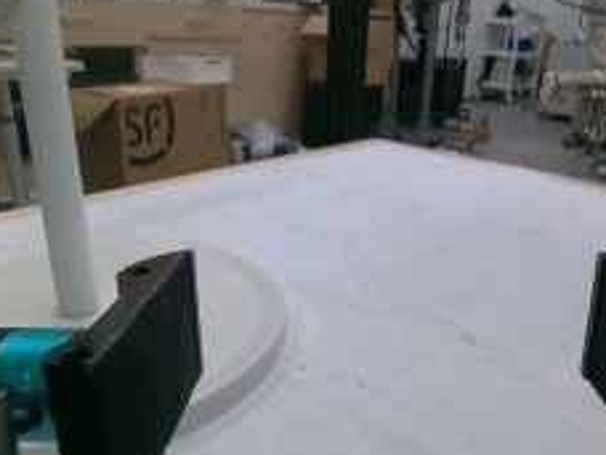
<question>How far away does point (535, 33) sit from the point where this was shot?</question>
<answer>471 centimetres</answer>
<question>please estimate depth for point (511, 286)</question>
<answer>37 centimetres</answer>
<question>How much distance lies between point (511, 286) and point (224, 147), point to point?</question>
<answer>195 centimetres</answer>
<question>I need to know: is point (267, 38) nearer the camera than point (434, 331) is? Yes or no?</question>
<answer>no</answer>
